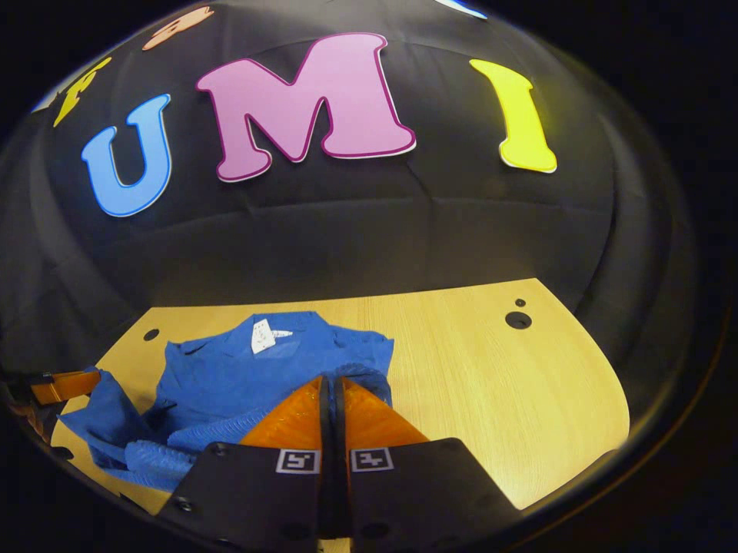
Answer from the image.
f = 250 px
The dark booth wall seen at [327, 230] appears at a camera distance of forty-five centimetres.
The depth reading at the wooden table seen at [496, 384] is twenty-nine centimetres.
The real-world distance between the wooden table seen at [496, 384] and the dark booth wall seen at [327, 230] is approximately forty-one centimetres.
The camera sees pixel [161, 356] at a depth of thirty-eight centimetres.
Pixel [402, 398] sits twenty-nine centimetres from the camera.
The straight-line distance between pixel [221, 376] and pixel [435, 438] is thirty-five centimetres.
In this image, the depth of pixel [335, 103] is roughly thirty centimetres.
